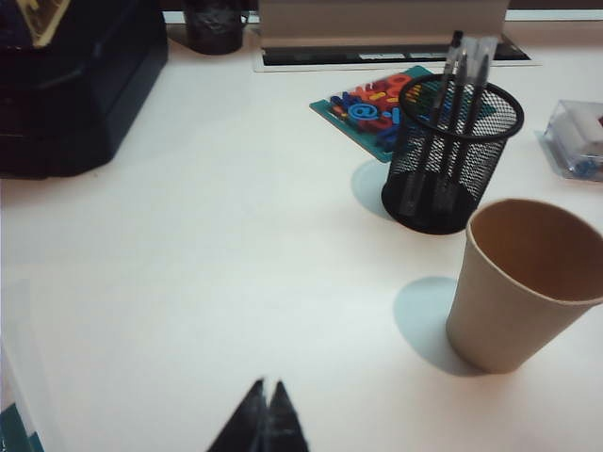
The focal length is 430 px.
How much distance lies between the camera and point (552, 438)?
0.809ft

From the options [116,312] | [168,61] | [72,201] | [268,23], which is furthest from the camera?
[268,23]

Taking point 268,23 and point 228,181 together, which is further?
point 268,23

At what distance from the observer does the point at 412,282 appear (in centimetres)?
32.1

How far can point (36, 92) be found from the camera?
0.330 meters

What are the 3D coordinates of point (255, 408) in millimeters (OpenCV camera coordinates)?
(-11, 36, 85)

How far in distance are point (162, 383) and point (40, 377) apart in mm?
74

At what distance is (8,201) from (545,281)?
41.6cm

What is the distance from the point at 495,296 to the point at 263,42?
51.3cm

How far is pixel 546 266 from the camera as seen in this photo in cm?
26.3

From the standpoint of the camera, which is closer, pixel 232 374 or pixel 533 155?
pixel 232 374

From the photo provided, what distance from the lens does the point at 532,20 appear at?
2.322 feet

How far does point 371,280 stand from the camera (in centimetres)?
32.1

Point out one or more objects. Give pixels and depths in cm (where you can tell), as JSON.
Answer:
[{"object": "tan paper cup", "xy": [527, 288]}, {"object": "dark blue case", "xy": [75, 85], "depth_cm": 34.5}, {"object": "pen container", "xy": [450, 155], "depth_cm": 30.3}]

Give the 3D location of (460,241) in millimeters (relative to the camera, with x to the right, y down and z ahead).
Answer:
(124, 12, 352)

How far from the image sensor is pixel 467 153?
0.297 meters

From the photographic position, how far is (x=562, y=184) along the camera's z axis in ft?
1.346

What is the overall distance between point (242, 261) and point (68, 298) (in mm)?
122
